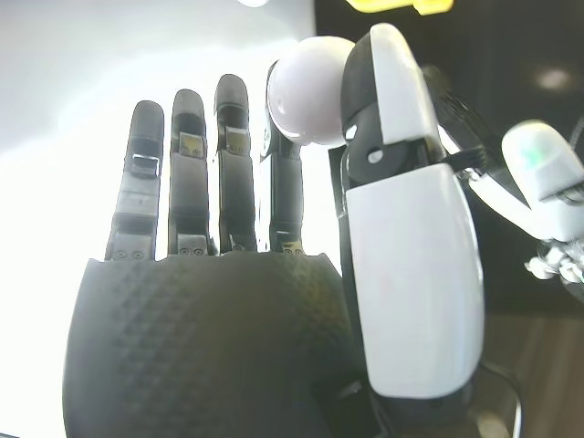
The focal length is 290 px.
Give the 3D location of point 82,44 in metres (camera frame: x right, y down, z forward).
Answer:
(-0.195, -0.169, 0.254)

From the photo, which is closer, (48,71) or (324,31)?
(48,71)

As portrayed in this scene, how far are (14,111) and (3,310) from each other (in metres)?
0.192

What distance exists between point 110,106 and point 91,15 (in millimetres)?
80

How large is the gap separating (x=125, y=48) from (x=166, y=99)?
5.6 centimetres

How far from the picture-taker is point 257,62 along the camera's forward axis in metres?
0.358

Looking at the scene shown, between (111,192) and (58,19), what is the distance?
0.157 meters

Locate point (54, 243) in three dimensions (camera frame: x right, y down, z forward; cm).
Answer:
(-24.0, 1.6, 27.9)

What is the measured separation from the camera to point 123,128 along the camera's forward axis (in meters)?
0.288

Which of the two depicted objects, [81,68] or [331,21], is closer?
[81,68]

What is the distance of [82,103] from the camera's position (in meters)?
0.264

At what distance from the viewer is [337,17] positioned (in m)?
0.405

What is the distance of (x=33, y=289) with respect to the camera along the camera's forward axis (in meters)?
0.281

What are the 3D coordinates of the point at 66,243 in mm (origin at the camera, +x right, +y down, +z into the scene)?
(-232, 16, 284)

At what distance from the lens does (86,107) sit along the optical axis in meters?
0.266

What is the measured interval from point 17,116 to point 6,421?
336 millimetres

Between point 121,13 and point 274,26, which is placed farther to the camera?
point 274,26

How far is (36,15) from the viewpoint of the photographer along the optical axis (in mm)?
231

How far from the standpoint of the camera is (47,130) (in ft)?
0.831

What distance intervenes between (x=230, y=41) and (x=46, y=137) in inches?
8.57

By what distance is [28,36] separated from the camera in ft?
0.759
